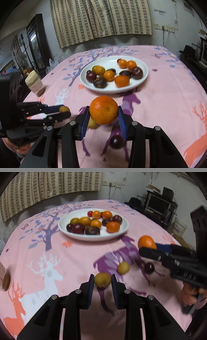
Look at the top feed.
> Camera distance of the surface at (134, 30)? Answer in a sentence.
From the lens, the surface at (134, 30) is about 26.5 inches away.
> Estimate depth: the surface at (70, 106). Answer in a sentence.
From where the picture was taken, the surface at (70, 106) is about 8.9 inches away.
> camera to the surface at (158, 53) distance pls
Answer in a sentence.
Measured from the camera, the surface at (158, 53) is 16.1 inches away.
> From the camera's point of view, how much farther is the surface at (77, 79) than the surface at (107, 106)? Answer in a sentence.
The distance from the camera to the surface at (77, 79) exceeds that to the surface at (107, 106) by 8.7 inches.
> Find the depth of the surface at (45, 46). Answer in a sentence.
The surface at (45, 46) appears at a camera distance of 42.8 inches.
